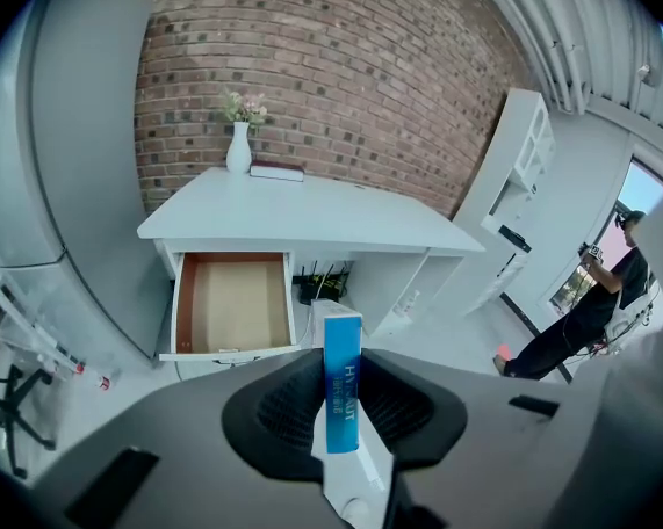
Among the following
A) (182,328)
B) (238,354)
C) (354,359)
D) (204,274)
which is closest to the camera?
(354,359)

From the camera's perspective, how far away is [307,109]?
23.55 inches

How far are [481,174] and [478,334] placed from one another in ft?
4.290

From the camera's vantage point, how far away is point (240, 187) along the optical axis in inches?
19.08

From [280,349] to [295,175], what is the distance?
60.8 cm

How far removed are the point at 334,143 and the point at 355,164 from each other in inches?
6.07

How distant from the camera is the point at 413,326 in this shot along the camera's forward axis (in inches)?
43.76

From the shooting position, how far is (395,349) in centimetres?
94.6

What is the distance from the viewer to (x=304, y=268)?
1061mm

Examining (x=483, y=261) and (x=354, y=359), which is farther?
(x=483, y=261)

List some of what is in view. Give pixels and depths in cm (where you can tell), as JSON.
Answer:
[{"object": "white desk", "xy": [308, 208], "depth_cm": 46.6}, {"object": "drawer", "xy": [233, 303], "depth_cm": 45.5}, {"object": "person", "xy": [591, 308]}, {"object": "book", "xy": [278, 171], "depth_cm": 60.6}, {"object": "vase", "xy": [238, 145], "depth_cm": 53.6}]

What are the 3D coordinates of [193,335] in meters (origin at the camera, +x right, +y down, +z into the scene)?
(-0.367, 0.186, 0.377)

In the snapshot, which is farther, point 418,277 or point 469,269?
point 469,269

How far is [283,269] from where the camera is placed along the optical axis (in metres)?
0.464

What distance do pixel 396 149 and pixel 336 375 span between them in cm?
105.9

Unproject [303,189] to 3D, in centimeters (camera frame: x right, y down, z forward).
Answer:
(-10.0, -26.6, 59.0)

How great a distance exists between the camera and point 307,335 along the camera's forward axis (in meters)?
0.911

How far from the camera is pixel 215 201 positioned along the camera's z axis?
38.2 centimetres
